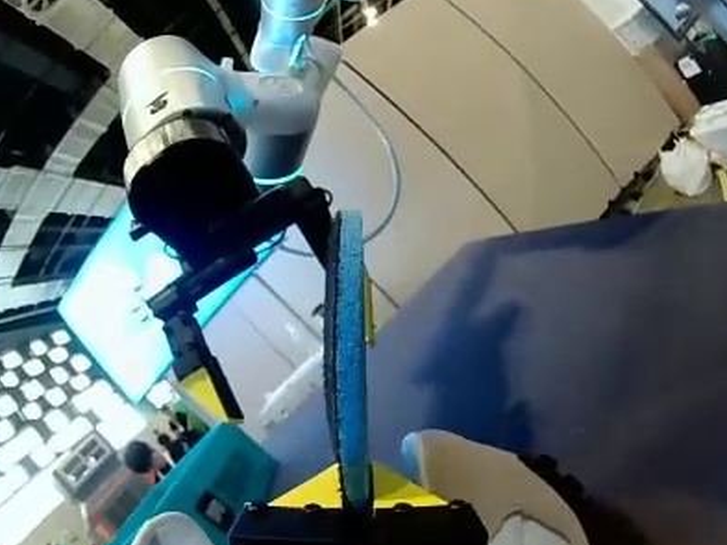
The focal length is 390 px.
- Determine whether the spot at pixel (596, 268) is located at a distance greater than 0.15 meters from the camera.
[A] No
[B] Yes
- [B] Yes
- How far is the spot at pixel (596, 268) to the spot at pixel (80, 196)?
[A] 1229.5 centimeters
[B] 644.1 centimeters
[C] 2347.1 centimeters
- [B] 644.1 centimeters
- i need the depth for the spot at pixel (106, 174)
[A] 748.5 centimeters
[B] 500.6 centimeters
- [B] 500.6 centimeters
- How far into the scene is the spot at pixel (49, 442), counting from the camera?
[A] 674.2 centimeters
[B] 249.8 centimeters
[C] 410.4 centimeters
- [C] 410.4 centimeters
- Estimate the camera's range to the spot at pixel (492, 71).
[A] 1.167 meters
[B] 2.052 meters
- [B] 2.052 meters
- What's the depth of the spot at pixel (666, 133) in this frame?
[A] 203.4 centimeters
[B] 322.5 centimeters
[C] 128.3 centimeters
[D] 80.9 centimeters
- [A] 203.4 centimeters
